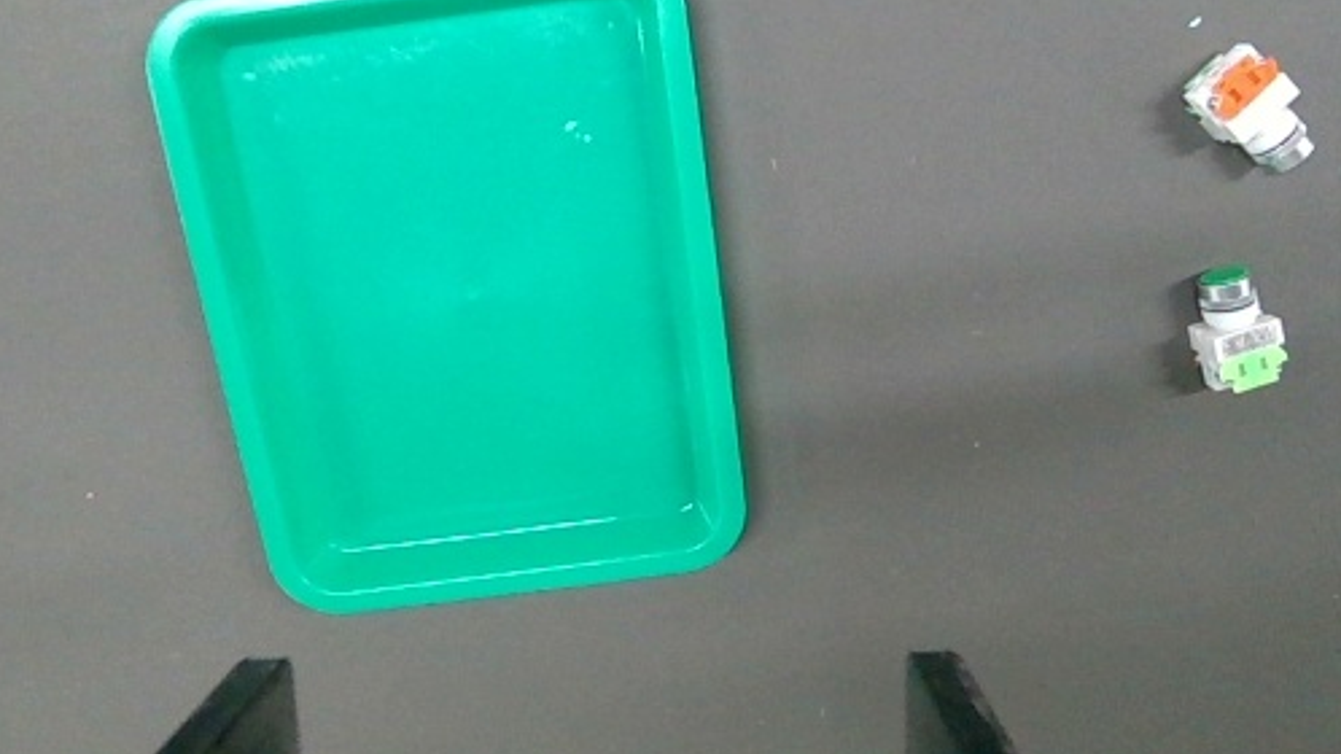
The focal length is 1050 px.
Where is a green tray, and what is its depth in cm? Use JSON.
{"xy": [442, 195], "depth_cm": 54.7}
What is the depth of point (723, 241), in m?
0.556
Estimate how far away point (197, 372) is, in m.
0.570
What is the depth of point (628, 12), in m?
0.523
